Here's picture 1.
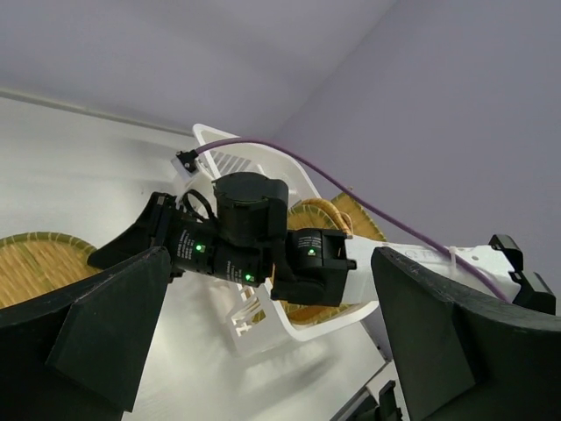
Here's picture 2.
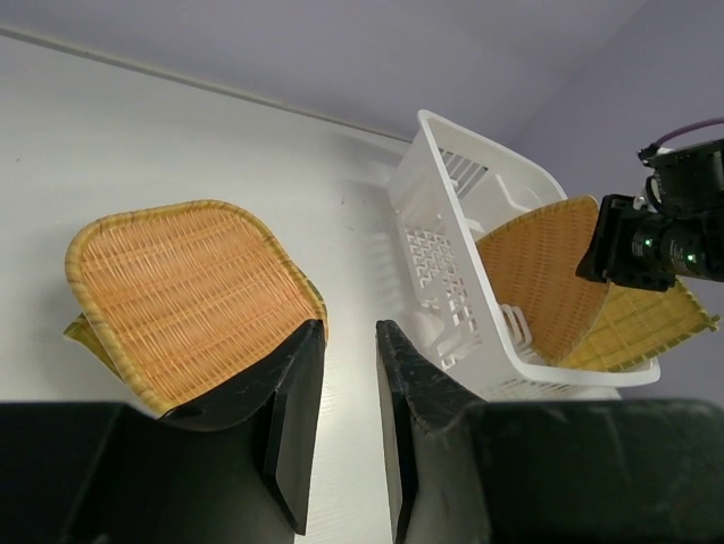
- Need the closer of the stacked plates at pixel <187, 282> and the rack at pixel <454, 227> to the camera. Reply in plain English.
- The stacked plates is closer.
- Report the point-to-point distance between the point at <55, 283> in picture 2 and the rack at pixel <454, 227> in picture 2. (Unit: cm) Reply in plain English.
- About 40.4 cm apart.
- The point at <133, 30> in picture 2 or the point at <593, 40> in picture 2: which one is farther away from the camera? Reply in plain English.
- My answer is the point at <593, 40> in picture 2.
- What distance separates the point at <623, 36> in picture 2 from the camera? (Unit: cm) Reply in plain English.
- Looks like 83.2 cm.
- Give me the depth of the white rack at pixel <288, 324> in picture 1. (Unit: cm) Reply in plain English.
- 45.7 cm from the camera.
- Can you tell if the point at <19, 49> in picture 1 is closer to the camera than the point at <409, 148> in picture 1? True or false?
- true
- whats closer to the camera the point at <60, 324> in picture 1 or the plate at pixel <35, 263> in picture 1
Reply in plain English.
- Going with the point at <60, 324> in picture 1.
